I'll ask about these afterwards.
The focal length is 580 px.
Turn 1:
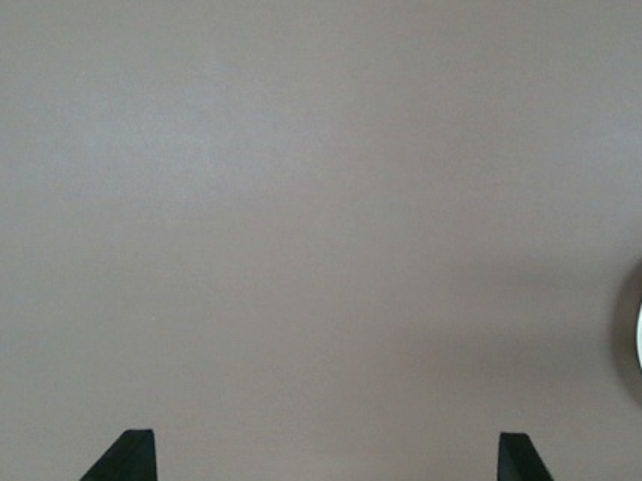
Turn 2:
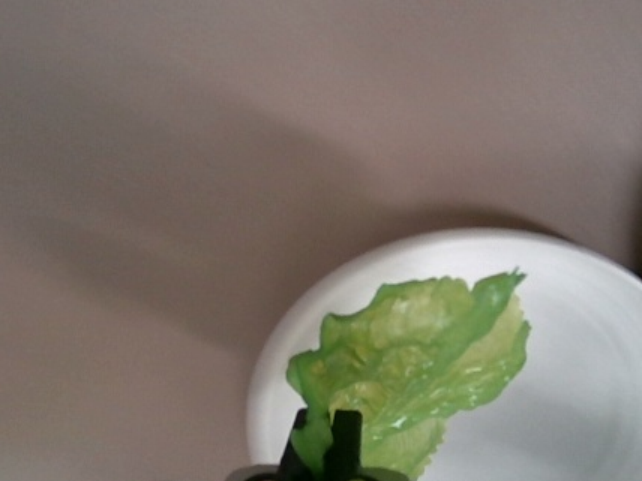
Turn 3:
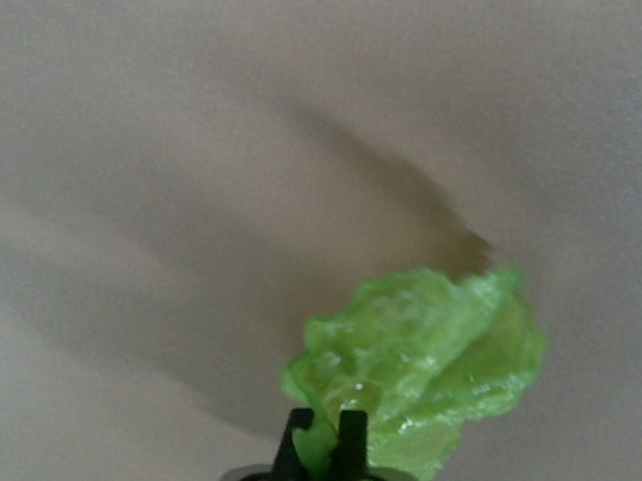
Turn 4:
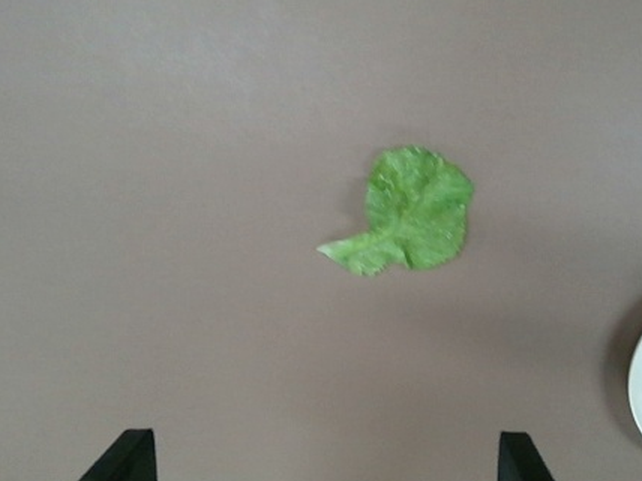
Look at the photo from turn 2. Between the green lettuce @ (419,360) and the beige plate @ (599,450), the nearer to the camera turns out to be the green lettuce.
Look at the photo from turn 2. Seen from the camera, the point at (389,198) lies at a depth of two hundred eighty-three millimetres.
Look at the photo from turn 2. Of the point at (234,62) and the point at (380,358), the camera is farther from the point at (234,62).
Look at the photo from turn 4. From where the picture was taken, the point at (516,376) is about six hundred thirty-one millimetres away.
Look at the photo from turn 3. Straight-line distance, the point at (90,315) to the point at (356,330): one hundred six millimetres.
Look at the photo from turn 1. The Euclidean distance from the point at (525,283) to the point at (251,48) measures three hundred eighty-one millimetres.
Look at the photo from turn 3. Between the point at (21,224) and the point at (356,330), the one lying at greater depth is the point at (21,224).
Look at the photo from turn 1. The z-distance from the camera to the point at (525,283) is six hundred seven millimetres.
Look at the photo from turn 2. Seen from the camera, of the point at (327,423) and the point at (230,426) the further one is the point at (230,426).
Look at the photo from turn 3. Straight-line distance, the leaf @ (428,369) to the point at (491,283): thirty-two millimetres.
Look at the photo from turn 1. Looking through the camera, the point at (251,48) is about six hundred fourteen millimetres away.
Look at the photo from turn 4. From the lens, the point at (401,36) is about five hundred eighty millimetres away.
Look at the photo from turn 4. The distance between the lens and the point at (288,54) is five hundred ninety-five millimetres.
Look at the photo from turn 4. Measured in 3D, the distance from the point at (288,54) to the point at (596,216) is three hundred sixty millimetres.
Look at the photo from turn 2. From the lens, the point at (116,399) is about three hundred forty-eight millimetres away.
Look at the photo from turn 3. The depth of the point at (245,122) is one hundred seventy-five millimetres.
